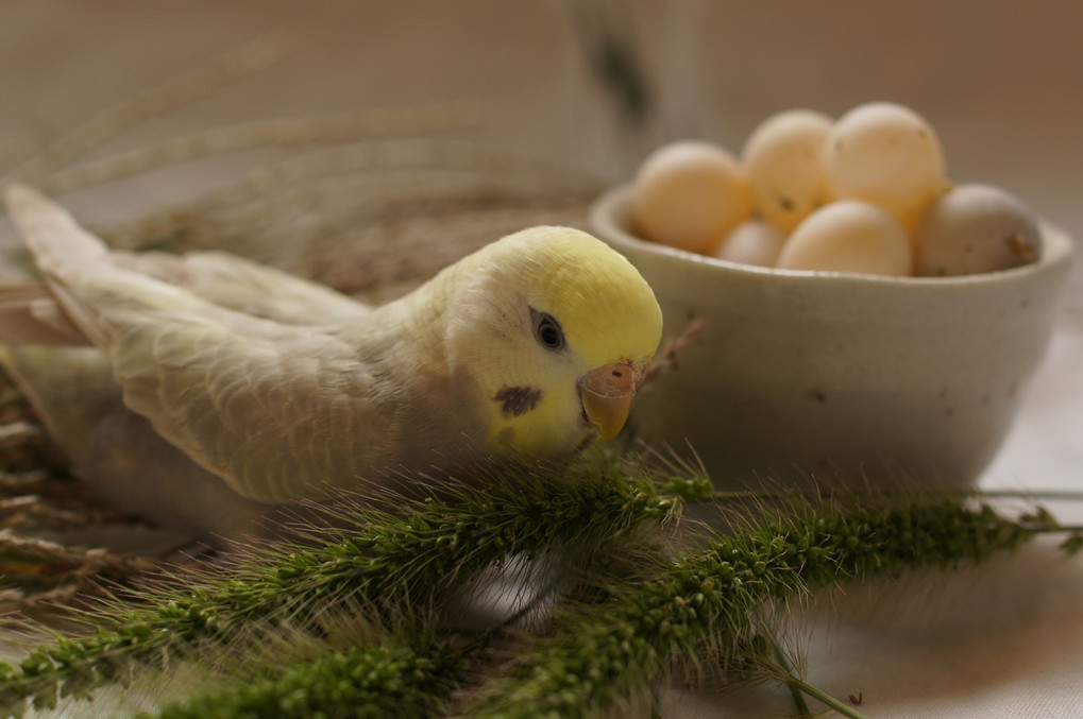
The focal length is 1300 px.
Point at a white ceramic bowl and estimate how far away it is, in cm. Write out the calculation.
Position in the image: (839, 365)
Edge pixels: (663, 342), (1030, 372)
Apparent span = √((1030 − 663)² + (372 − 342)²) = 368 px
Actual span ≈ 6.6 cm
Depth = focal length × actual span ÷ apparent span = 1300 × 6.6 ÷ 368 = 23.3 cm
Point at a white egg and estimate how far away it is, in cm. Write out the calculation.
Position in the image: (849, 241)
Edge pixels: (787, 240), (909, 241)
Apparent span = √((909 − 787)² + (241 − 240)²) = 122 px
Actual span ≈ 2.2 cm
Depth = focal length × actual span ÷ apparent span = 1300 × 2.2 ÷ 122 = 23.4 cm
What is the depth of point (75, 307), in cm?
23.6
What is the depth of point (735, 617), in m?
0.193
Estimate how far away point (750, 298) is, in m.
0.226
